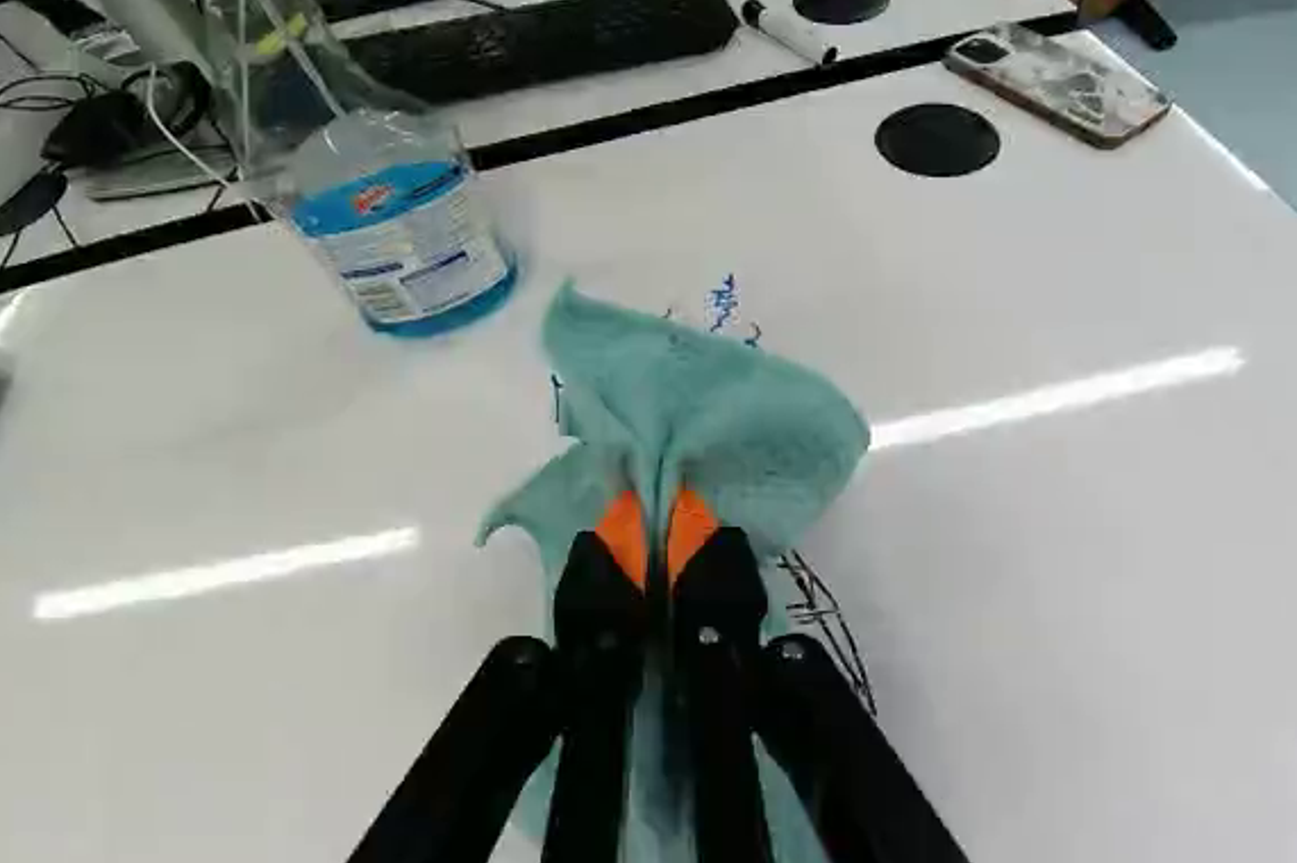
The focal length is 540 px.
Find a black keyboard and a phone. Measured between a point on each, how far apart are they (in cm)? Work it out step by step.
Black keyboard: at (568, 37), depth ~ 49.5 cm
Phone: at (1102, 103), depth ~ 40.5 cm
Difference in the image plane ~ 43.4 cm
Depth difference = 49.5 - 40.5 = 9.0 cm
Straight-line distance = sqrt(difference in the image plane**2 + depth difference**2) = sqrt(43.4**2 + 9.0**2) = 44.3 cm
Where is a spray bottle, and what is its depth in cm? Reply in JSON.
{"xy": [346, 155], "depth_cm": 27.4}
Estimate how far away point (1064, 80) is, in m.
0.423
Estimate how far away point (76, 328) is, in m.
0.425
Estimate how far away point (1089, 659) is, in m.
0.243
